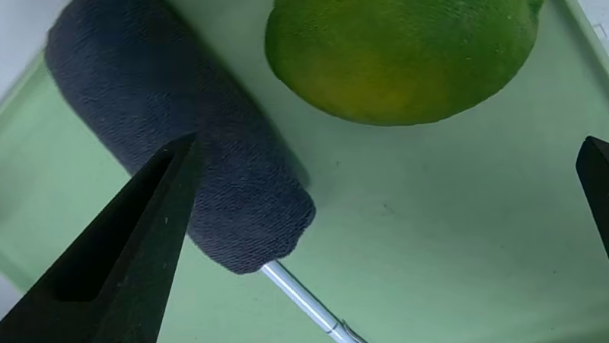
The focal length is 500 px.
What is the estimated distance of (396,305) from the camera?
0.865 ft

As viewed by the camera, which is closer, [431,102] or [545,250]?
[431,102]

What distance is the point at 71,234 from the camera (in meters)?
0.339

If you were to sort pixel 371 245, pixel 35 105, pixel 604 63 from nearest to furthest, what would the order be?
pixel 604 63, pixel 371 245, pixel 35 105

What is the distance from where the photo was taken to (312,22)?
137 mm

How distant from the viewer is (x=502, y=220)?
0.218 meters

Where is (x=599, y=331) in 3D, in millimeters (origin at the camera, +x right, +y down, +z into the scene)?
(143, 78, 227)

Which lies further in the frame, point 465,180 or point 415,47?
point 465,180

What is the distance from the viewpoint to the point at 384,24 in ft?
0.415

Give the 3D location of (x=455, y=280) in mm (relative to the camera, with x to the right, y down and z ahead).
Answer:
(76, 54, 242)

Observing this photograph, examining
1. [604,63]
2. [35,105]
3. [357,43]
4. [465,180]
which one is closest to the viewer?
[357,43]

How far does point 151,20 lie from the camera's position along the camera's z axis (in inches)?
7.39

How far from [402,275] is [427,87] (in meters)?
0.143

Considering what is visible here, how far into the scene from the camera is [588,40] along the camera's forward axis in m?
0.171

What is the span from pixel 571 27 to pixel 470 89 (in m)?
0.071

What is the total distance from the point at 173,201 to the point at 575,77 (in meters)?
0.154

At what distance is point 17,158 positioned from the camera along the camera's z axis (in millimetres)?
320

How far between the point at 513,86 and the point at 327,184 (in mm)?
97

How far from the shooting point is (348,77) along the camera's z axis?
0.138 meters

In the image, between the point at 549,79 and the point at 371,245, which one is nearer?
the point at 549,79

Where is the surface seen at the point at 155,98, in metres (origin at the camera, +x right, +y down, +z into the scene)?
(-0.054, -0.027, 0.187)

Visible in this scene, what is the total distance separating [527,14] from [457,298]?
0.160m
